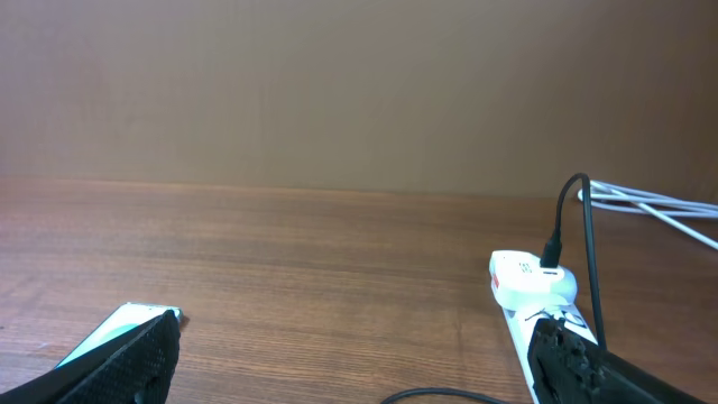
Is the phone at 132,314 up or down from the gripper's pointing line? Down.
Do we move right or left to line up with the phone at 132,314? Left.
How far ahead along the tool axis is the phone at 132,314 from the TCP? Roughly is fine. 20 centimeters.
